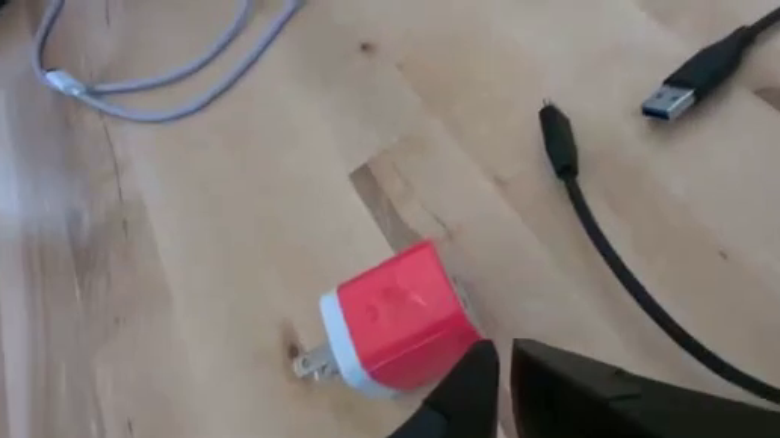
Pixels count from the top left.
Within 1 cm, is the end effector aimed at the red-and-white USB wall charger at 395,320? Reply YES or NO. NO
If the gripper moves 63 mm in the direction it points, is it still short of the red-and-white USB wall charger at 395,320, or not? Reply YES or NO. NO
